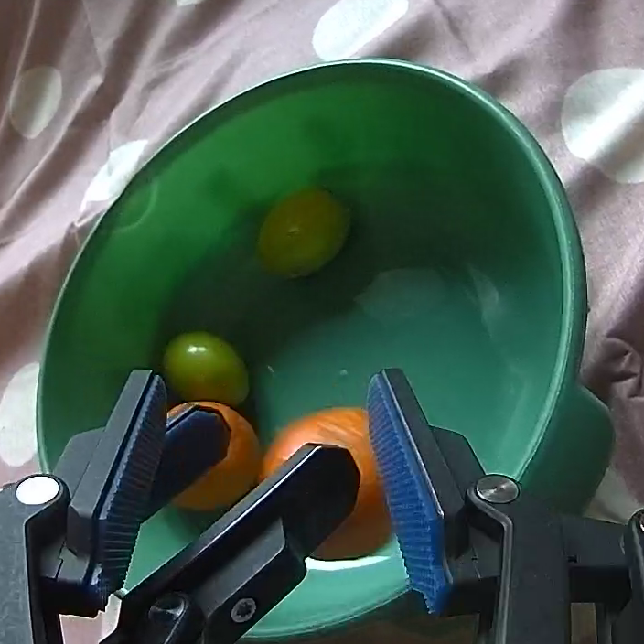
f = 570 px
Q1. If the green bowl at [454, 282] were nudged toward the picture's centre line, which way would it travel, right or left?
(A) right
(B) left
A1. B

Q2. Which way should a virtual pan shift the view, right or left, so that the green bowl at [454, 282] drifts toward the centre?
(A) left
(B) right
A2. B

